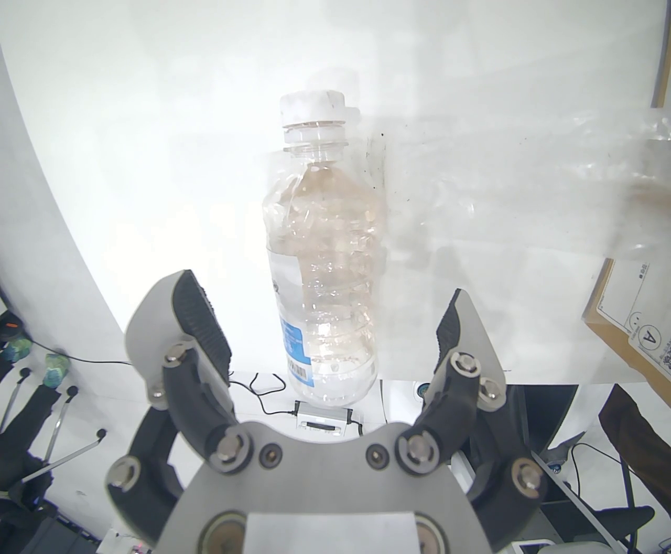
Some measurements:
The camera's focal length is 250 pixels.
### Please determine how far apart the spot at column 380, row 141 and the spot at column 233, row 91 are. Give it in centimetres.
As the crow flies, the spot at column 380, row 141 to the spot at column 233, row 91 is 9 cm.

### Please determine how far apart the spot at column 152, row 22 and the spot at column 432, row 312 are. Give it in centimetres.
As the crow flies, the spot at column 152, row 22 to the spot at column 432, row 312 is 26 cm.

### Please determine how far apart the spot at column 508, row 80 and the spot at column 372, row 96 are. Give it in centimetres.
As the crow flies, the spot at column 508, row 80 to the spot at column 372, row 96 is 7 cm.

